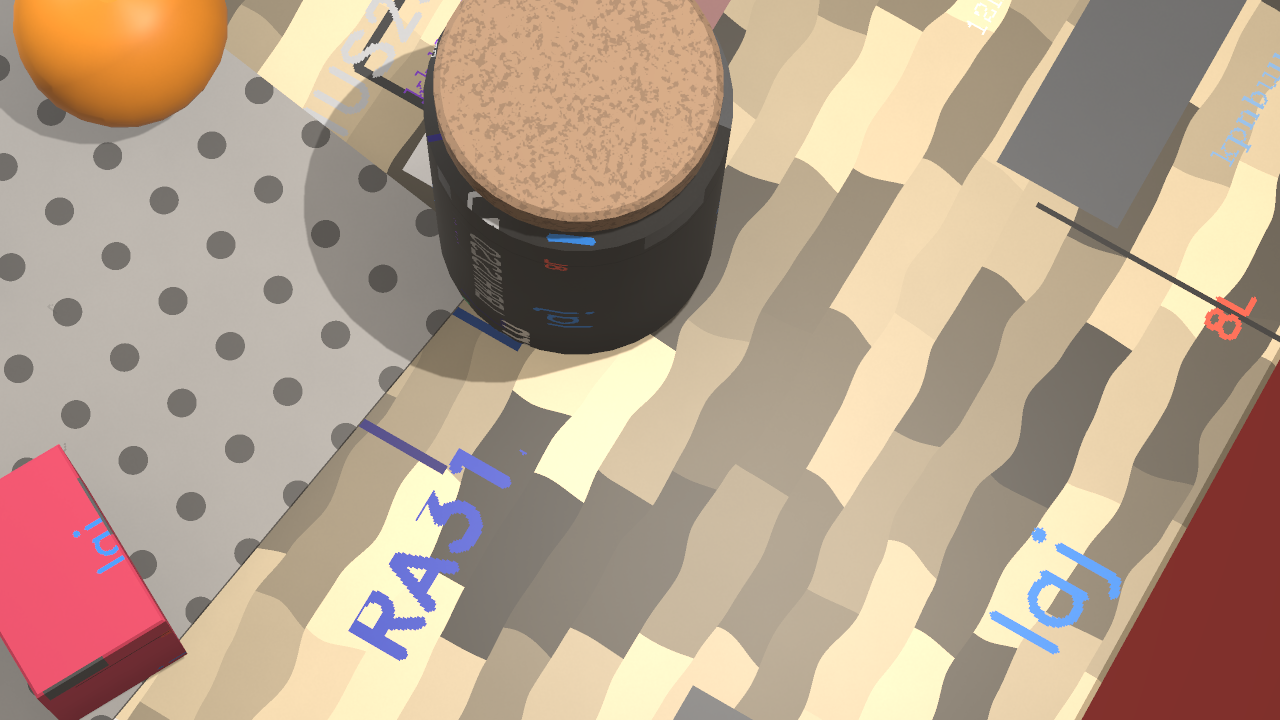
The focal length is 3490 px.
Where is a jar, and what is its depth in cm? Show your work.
Location: (577, 163)
Endpoints: (431, 177), (723, 177)
Apparent span = 723 - 431 = 292 px
Real span ≈ 8.4 cm
Depth = focal length * real span / apparent span = 3490 * 8.4 / 292 = 100.4 cm
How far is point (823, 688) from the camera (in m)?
1.094
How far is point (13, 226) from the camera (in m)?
1.121
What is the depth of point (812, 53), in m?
1.143
